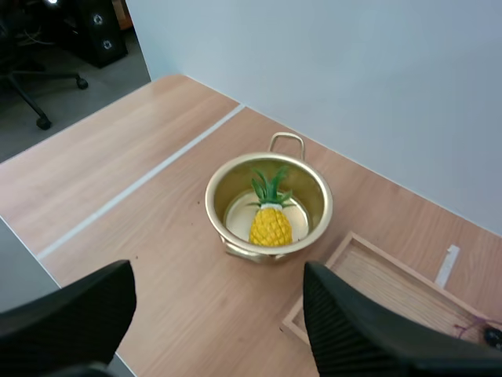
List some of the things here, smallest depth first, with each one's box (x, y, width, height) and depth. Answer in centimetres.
1. black office chair: [0, 261, 136, 116]; 8.0 cm
2. yellow toy pineapple: [249, 167, 44, 80]; 38.4 cm
3. wooden tray: [283, 232, 203, 112]; 39.8 cm
4. gold metal pot: [206, 132, 127, 131]; 44.8 cm
5. small black object: [37, 116, 15, 14]; 158.8 cm
6. black computer tower: [44, 0, 84, 68]; 177.9 cm
7. small black object: [77, 77, 12, 13]; 181.8 cm

